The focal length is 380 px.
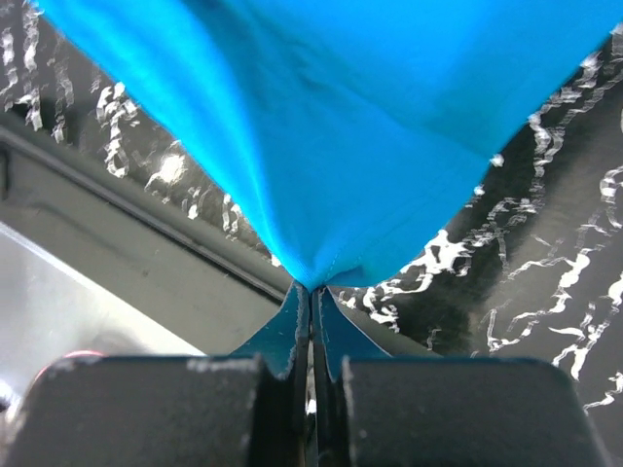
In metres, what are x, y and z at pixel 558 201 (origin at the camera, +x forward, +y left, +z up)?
(0.282, -0.181, 0.027)

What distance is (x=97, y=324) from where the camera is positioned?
516 mm

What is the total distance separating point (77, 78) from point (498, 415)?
0.493 meters

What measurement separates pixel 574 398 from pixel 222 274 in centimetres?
40.3

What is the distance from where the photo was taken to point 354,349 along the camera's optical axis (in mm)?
82

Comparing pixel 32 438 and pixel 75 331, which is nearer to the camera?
pixel 32 438

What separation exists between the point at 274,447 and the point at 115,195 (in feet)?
1.474

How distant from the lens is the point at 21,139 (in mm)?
461

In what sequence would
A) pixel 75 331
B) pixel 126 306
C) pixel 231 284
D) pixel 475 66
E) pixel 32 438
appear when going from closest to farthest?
pixel 32 438 < pixel 475 66 < pixel 231 284 < pixel 126 306 < pixel 75 331

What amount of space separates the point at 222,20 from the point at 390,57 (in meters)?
0.128

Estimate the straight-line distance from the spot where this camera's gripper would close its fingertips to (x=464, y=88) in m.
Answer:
0.208

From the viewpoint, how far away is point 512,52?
25.8cm

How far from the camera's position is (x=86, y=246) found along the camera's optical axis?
475 millimetres

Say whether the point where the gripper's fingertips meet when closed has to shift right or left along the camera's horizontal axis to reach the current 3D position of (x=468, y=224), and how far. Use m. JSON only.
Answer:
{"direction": "right", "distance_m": 0.127}

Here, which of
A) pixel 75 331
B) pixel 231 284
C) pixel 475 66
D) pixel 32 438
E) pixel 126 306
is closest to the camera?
pixel 32 438

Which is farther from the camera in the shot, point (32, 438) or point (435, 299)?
point (435, 299)

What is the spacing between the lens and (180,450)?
1.19 inches

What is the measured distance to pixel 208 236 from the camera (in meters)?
0.408

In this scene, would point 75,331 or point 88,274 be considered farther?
point 75,331

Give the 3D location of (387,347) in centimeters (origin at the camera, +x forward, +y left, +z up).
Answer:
(8.2, -1.6, -2.4)

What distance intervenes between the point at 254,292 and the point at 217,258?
55mm

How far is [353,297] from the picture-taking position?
1.211ft

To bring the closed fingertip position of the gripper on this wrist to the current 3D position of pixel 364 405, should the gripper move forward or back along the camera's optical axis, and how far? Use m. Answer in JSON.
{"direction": "back", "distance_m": 0.105}

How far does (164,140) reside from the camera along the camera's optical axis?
1.272 ft

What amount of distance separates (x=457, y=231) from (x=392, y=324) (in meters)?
0.110

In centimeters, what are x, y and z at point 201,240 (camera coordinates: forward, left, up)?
(41.4, 12.4, -0.3)

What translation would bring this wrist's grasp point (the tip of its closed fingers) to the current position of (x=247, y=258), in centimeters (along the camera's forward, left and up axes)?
(25.0, 6.9, -0.2)
